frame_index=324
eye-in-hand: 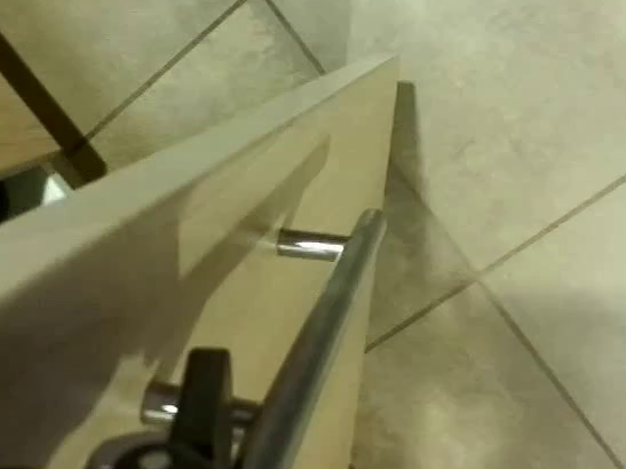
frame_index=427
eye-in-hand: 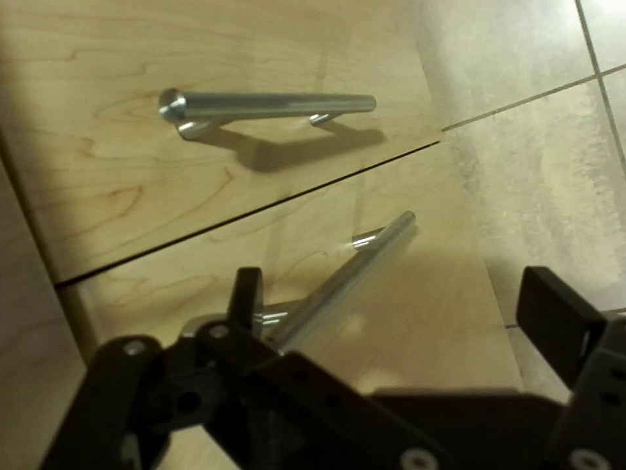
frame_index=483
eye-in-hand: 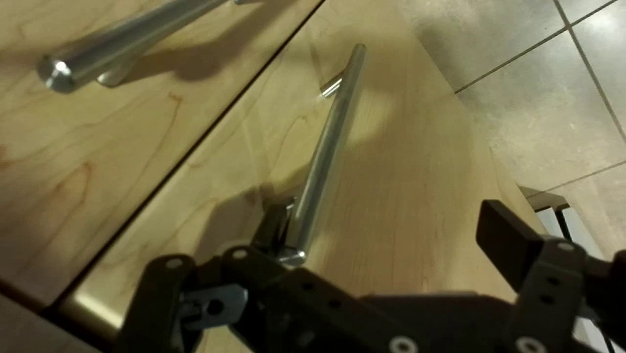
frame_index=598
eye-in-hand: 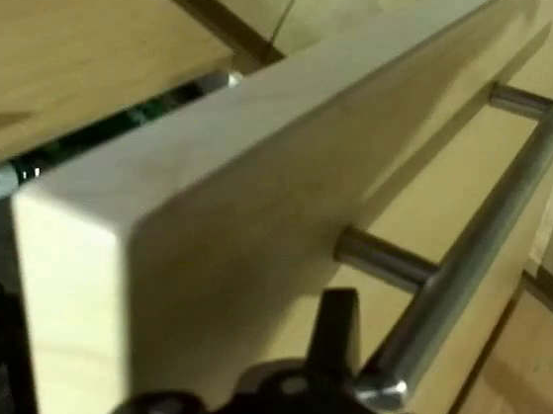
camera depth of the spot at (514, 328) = 30.1 inches
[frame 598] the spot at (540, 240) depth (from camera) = 33.9 inches
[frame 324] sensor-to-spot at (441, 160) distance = 31.8 inches
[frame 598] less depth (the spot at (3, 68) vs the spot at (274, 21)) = The spot at (3, 68)
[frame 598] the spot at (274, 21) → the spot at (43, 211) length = 33.7 inches
